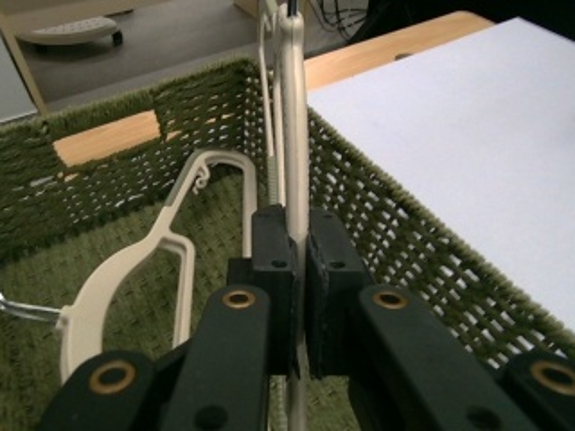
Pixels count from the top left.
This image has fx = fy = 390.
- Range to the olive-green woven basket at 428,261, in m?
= 0.251
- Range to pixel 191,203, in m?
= 0.369
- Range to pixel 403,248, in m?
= 0.266
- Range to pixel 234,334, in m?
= 0.062
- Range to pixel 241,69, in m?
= 0.335
